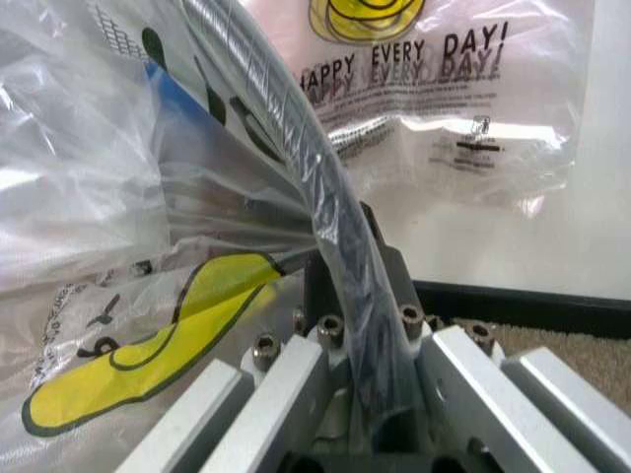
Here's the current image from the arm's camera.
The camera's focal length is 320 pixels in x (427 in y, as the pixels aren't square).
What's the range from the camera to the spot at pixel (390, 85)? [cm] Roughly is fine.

34 cm.

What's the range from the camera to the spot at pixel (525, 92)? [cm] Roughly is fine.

26 cm.

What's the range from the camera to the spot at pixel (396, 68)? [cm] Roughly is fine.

32 cm.

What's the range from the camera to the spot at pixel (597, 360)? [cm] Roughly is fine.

39 cm.

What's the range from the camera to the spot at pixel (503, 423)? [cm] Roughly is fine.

6 cm.

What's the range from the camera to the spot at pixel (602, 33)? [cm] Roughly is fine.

27 cm.

